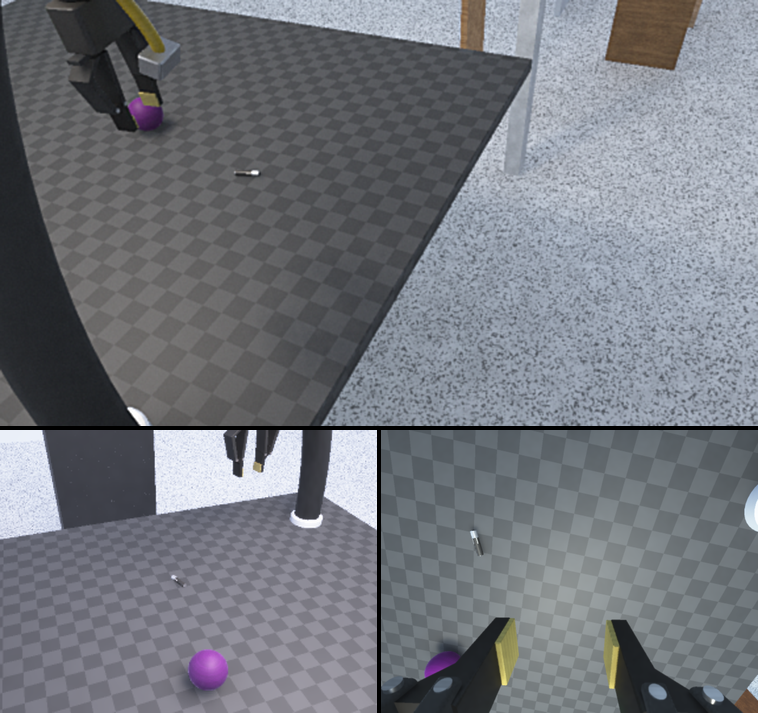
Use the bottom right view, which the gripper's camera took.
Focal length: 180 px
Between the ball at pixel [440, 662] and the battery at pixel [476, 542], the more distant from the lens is the ball.
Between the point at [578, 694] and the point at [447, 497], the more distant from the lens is the point at [578, 694].
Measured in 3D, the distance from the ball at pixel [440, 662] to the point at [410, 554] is 22.2 cm.
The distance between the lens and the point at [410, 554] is 32.9 cm.
